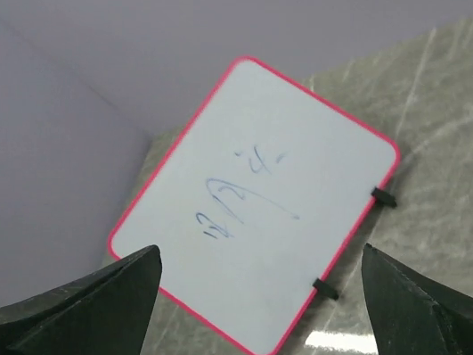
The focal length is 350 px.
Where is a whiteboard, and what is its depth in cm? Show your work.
Pixel: (257, 199)
Endpoints: (183, 307), (322, 99)
Apparent span = sqrt((322 - 183)^2 + (307 - 99)^2) = 250 px
Physical span: about 34.7 cm
Distance from the camera = focal length * physical span / apparent span = 350 * 34.7 / 250 = 48.6 cm
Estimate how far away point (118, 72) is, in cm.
86.7
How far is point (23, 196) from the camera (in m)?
0.778
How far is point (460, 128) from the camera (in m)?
0.483
